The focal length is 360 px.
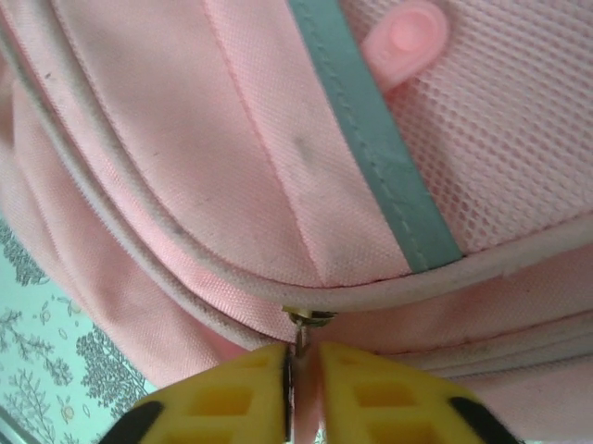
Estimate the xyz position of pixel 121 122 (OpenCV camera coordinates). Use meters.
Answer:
(-0.042, -0.024, 0.085)

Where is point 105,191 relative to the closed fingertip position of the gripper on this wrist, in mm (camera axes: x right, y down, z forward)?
(-54, -44, 5)

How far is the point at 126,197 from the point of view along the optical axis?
9.4 centimetres

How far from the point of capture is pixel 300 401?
0.09 m

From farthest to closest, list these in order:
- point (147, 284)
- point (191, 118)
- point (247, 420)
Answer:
point (147, 284) → point (191, 118) → point (247, 420)

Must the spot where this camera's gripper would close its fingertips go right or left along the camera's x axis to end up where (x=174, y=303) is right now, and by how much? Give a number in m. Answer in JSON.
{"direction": "left", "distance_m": 0.040}

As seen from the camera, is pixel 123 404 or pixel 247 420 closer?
pixel 247 420

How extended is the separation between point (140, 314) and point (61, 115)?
2.49 inches

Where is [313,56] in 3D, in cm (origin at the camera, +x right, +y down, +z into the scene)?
(0.3, -3.4, 7.3)

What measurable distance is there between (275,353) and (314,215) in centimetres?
3.3

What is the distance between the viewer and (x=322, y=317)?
3.26 inches

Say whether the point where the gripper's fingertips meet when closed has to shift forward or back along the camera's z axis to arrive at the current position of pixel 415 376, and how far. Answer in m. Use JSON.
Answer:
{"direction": "back", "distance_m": 0.022}

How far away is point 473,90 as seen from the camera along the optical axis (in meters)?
0.07

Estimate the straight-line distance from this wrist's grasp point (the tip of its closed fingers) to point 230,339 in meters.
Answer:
0.02

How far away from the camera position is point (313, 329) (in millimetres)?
90

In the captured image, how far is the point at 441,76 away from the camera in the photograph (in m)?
0.07

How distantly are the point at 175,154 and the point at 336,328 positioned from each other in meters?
0.06

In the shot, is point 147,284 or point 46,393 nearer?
point 147,284

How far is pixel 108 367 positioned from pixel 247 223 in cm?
19.5

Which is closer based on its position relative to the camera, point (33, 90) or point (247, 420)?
point (247, 420)

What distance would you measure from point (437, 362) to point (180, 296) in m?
0.07

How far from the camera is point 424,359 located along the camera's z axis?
91mm

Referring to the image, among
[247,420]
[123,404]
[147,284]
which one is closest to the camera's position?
[247,420]

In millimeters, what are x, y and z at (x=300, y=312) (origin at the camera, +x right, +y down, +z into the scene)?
(0, 21, 83)

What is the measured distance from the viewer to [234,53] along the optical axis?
8.0 cm

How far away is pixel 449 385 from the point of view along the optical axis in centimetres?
6.7

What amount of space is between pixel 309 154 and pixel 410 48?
2.8 centimetres
